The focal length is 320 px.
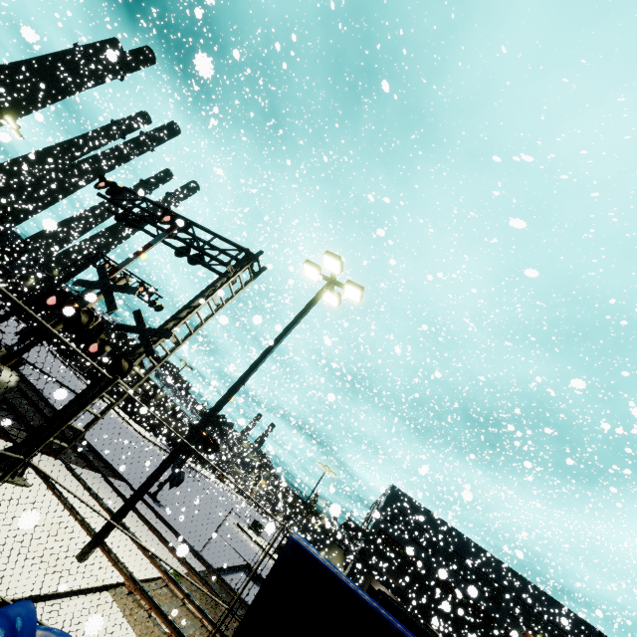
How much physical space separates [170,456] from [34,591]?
3.10 meters

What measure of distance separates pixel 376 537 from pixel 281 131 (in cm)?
4726

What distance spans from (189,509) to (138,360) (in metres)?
16.4

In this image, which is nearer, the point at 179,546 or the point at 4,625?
the point at 4,625

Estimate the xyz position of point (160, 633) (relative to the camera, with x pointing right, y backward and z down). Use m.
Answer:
(-3.39, -6.84, 6.77)

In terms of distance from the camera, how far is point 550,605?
121 feet

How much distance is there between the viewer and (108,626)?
6.00m

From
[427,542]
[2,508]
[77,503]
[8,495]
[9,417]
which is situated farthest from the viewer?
[427,542]

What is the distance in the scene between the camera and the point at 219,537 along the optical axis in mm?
19625

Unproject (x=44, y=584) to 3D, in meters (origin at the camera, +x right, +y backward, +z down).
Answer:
(-4.67, -5.42, 4.53)

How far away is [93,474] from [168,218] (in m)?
10.1

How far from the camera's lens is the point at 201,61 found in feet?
7.64

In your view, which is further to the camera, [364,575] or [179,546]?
[364,575]

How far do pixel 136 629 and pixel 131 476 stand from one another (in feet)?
44.8

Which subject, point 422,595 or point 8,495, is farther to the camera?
point 422,595

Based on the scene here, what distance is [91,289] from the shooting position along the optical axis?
356 inches

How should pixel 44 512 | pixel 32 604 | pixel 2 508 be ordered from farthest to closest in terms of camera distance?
pixel 44 512, pixel 2 508, pixel 32 604

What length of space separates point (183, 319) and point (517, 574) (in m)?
50.8

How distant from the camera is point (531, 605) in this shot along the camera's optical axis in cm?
3700

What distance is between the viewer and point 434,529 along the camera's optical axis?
41500 millimetres

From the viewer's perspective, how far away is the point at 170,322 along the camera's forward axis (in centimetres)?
982

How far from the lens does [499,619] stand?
36.2 metres

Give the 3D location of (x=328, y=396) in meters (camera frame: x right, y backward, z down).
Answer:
(0.21, -6.30, 1.55)
